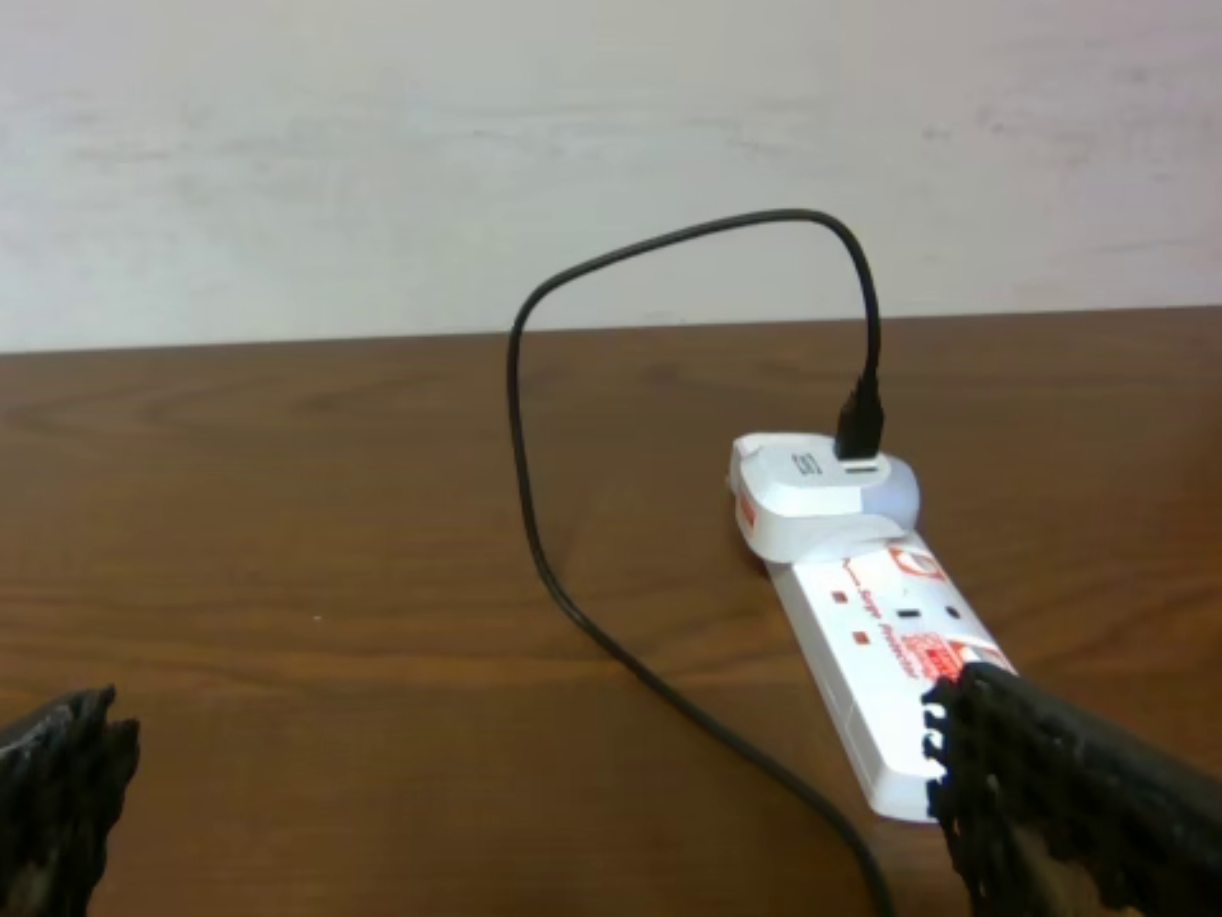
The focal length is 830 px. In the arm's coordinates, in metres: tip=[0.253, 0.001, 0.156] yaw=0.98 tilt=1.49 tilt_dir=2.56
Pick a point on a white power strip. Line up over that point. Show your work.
White power strip: pixel (884, 622)
Going straight down, the gripper lands: below the image
Offset right in the image ~ 0.129 m
Offset up in the image ~ 0.166 m
Image right, in the arm's axes = (cos(yaw), sin(yaw)) = (cos(0.98), sin(0.98)) = (0.557, 0.830)
Image up, in the arm's axes = (-sin(yaw), cos(yaw)) = (-0.830, 0.557)
Move = offset right * image right + offset up * image up = 0.129 * (0.557, 0.830) + 0.166 * (-0.830, 0.557) = (-0.066, 0.200) m
New position = tip + move = (0.253, 0.001) + (-0.066, 0.200) = (0.187, 0.201) m
Length of the move = sqrt((-0.066)**2 + 0.200**2) = 0.211 m
Lined up before moving (within 0.02 m)? 0.211 >= 0.02, so no
